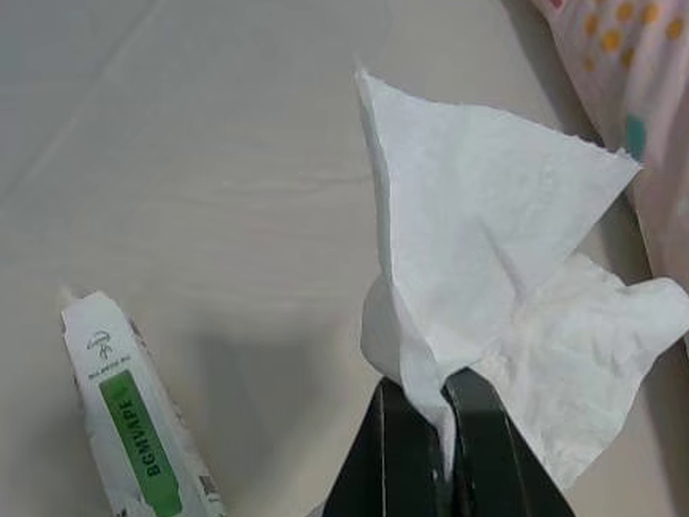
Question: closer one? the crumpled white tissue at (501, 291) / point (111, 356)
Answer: The crumpled white tissue at (501, 291) is the nearer one.

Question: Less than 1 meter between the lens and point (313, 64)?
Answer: yes

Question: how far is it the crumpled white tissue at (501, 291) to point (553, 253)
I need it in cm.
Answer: It's about 1.2 centimeters.

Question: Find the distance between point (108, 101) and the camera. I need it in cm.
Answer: It's roughly 47.7 centimeters from the lens.

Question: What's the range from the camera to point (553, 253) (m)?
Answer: The camera is 0.108 meters from point (553, 253).

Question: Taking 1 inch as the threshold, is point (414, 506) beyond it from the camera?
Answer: yes

